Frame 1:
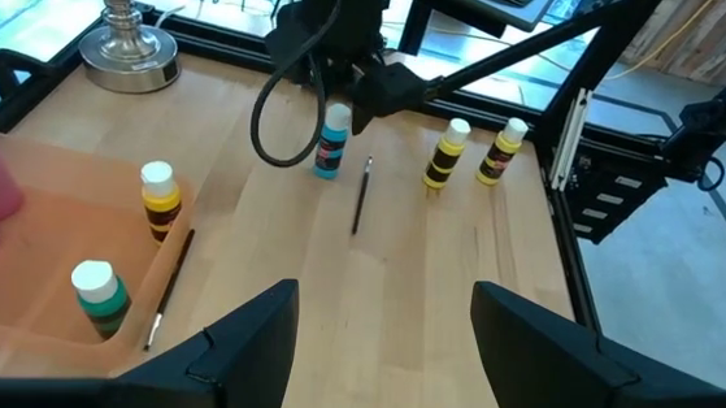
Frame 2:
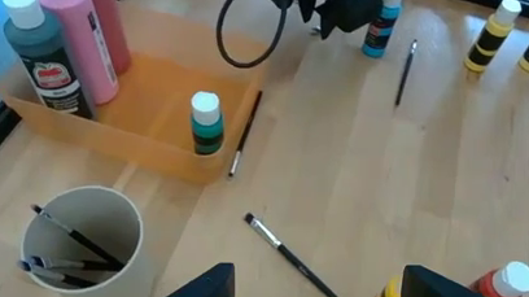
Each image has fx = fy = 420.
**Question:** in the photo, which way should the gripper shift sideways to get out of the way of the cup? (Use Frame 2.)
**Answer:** right

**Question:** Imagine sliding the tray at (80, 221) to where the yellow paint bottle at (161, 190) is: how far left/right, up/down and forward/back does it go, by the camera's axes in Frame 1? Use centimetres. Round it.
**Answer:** right: 12 centimeters, then up: 3 centimeters, then back: 6 centimeters

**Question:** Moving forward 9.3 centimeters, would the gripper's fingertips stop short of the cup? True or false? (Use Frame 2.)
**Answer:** true

